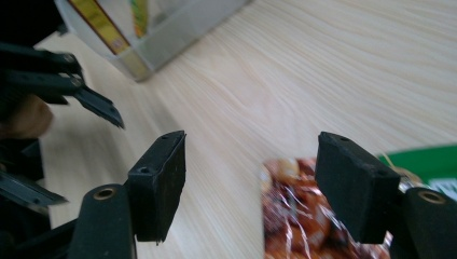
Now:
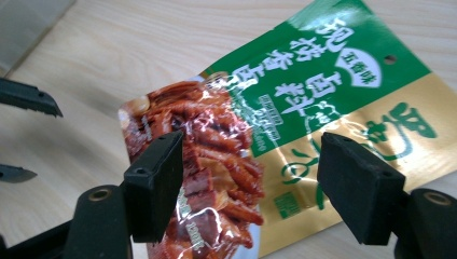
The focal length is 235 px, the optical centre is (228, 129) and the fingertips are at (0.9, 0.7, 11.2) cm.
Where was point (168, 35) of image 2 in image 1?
[330, 90]
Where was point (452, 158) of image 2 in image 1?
out of view
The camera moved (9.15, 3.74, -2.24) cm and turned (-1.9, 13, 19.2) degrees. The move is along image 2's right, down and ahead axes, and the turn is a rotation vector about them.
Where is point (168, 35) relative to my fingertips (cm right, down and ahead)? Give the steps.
Match in image 1: (330, 90)
Lens distortion: small
With the camera's turn undone = (330, 90) rotated by (1.9, -13, -19.2) degrees = (255, 63)
Disparity in x = 255 - 168 = 87 px
Pixels from centre = 255 - 228 = 27 px
Depth = (focal length * move right - pixels from centre * move ahead) / disparity = (235 * 9.15 - 27 * (-2.24)) / 87 = (2150.25 - (-60.48)) / 87 = 2210.73 / 87 = 25.4 cm
Right of the camera = (x - centre x) * depth / focal length = (168 - 228) * 25.4 / 235 = -6.5 cm
Down from the camera = (y - centre y) * depth / focal length = (35 - 129) * 25.4 / 235 = -10.2 cm
From the fingertips = (right, down, depth) - fingertips = (-6.5, -10.2, 25.4) - (0.9, 0.7, 11.2) = (-7.4, -10.9, 14.2) cm
If I closed now, would that point be between the fingertips? no
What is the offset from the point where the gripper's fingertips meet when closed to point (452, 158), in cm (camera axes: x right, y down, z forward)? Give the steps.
Match in image 1: out of view, so can't triangulate
Estimated depth: about 13.9 cm
Right of the camera: about 13.4 cm
Down from the camera: about 1.7 cm
From the fingertips = (right, down, depth) - fingertips = (13.4, 1.7, 13.9) - (0.9, 0.7, 11.2) = (12.5, 1.0, 2.7) cm
If I closed now, would that point be between the fingertips? no
